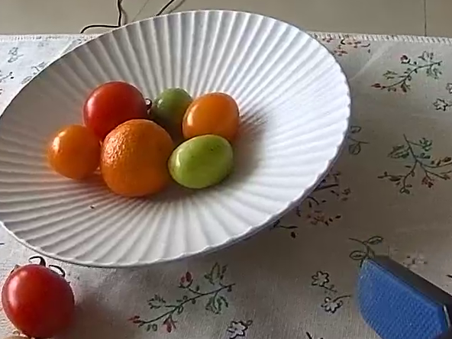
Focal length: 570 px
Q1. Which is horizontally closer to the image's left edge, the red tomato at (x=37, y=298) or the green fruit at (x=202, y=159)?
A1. the red tomato

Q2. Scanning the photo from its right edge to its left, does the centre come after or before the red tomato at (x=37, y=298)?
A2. before

